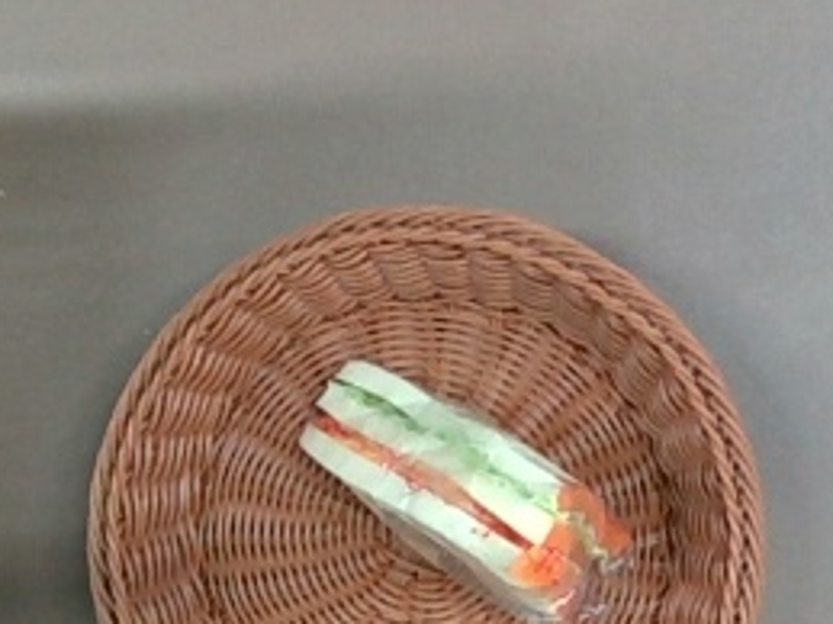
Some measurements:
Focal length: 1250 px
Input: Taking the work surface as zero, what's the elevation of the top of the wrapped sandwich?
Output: approximately 133 millimetres
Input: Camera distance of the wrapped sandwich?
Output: approximately 483 millimetres
